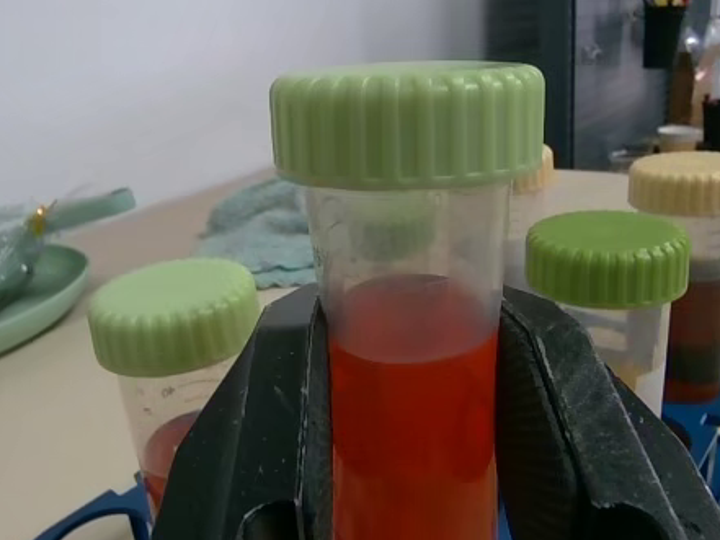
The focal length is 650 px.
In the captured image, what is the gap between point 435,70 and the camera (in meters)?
0.069

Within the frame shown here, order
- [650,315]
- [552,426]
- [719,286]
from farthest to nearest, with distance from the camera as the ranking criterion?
[719,286] > [650,315] > [552,426]

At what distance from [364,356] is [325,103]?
0.105ft

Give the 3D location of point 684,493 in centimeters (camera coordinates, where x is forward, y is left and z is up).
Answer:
(5.9, -3.0, -2.0)

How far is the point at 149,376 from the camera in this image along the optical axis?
0.125 metres

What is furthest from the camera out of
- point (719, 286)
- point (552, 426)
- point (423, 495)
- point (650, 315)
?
point (719, 286)

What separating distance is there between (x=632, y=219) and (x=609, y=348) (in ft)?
0.108

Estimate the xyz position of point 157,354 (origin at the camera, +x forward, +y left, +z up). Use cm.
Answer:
(12.3, 3.9, -1.6)

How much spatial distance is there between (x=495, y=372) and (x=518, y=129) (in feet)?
0.108

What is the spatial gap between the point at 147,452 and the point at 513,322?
3.56 inches

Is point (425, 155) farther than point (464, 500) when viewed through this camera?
No

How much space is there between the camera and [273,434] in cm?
6.5

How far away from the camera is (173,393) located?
0.126 metres

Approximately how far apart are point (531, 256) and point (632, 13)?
4.408 feet

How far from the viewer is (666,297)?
0.444 feet

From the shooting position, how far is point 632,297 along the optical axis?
134 millimetres

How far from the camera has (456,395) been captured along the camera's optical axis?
0.082 m

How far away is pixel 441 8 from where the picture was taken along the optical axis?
105.0cm

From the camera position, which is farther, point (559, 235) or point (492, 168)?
point (559, 235)

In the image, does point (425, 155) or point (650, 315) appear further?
point (650, 315)

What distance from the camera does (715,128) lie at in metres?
1.301

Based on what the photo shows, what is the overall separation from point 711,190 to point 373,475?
0.147 metres

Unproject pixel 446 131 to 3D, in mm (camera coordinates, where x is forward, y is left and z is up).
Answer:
(67, -9, 15)
